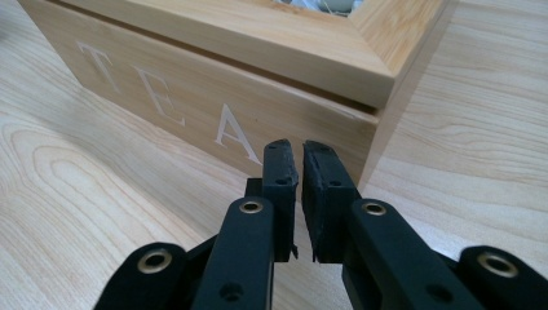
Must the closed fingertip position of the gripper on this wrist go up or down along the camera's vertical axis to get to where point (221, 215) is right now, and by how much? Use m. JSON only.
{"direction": "down", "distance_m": 0.026}

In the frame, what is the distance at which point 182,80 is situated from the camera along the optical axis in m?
0.13

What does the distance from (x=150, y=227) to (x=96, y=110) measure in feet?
0.38

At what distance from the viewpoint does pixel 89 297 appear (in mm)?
129

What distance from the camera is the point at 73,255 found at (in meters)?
0.14

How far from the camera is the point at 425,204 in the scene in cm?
14.5

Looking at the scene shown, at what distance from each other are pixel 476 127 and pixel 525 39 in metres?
0.12

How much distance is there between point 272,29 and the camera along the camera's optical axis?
0.09 meters

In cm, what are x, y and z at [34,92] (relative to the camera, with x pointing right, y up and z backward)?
(-19.6, 5.1, -22.8)

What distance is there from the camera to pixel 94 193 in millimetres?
164

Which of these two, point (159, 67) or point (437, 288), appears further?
point (159, 67)

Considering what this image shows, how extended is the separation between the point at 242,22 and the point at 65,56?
17.7 centimetres

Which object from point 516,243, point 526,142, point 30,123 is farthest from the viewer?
point 30,123

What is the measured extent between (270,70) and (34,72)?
0.26 metres

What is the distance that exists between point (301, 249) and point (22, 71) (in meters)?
0.29

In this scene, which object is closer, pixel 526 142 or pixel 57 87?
pixel 526 142

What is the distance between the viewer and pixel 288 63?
0.287 feet

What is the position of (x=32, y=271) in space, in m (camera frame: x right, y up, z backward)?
(-0.119, -0.058, -0.138)

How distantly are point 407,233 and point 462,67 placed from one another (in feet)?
0.67

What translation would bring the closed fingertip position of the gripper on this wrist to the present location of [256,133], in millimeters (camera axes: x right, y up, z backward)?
(-17, 16, -15)

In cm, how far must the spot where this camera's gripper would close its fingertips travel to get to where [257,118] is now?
2.6

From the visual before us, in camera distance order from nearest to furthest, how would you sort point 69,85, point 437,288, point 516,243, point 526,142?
1. point 437,288
2. point 516,243
3. point 526,142
4. point 69,85

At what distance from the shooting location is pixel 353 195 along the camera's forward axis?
0.07 meters

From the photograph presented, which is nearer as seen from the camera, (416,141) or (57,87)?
(416,141)

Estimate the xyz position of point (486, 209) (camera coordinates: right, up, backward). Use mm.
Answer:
(108, -28, -141)

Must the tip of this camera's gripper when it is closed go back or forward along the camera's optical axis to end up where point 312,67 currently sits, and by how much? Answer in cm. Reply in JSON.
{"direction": "back", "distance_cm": 2.9}

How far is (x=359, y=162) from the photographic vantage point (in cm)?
8.8
